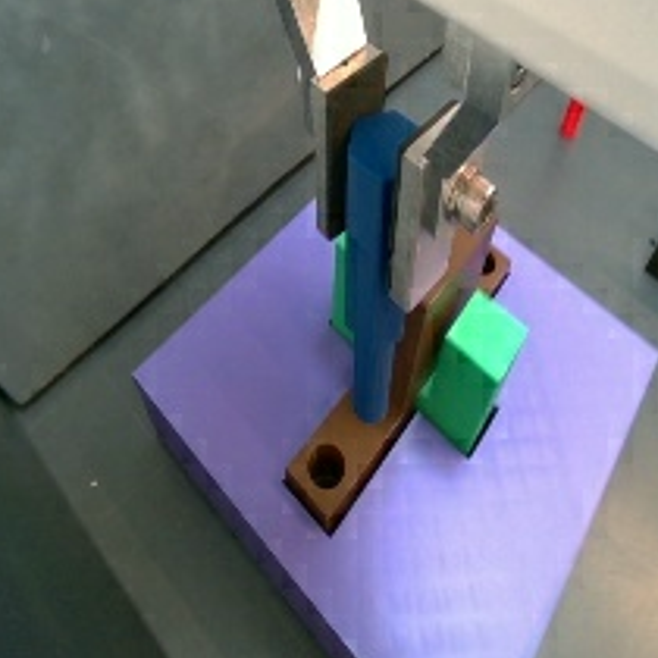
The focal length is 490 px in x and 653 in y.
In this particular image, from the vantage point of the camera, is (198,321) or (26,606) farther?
(198,321)

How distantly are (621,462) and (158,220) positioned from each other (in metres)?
0.356

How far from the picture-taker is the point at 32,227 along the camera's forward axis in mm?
327

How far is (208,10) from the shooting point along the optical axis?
39.0 cm

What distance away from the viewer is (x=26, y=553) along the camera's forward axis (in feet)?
0.732

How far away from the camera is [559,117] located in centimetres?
50.3

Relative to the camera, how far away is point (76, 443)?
12.67 inches

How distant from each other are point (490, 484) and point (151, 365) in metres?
0.196

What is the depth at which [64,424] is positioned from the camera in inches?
12.89

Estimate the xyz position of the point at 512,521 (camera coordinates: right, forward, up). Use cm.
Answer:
(9.5, 24.8, -7.5)

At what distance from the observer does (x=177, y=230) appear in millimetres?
381

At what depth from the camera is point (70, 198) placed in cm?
33.9

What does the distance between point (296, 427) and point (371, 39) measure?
33.9 cm

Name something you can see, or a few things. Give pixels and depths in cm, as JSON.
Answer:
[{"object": "peg", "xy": [374, 252], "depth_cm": 13.8}]

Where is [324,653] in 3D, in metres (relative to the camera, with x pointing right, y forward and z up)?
(-0.002, 0.267, -0.134)

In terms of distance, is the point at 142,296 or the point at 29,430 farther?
the point at 142,296

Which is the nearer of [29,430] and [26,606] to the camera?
[26,606]

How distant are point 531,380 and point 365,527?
12.3cm
